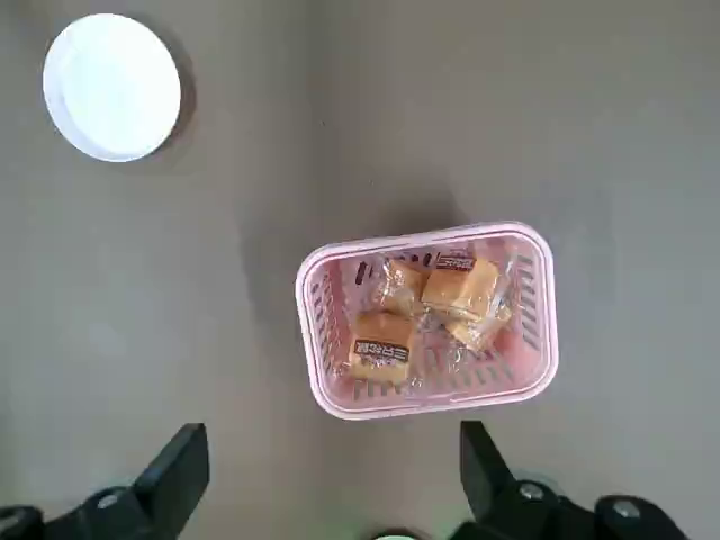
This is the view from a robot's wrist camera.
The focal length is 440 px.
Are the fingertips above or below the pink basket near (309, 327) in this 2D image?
below
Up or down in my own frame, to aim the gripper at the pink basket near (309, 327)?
down
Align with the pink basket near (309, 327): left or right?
left
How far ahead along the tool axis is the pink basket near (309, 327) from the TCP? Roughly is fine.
0.31 metres
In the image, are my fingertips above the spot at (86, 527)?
yes
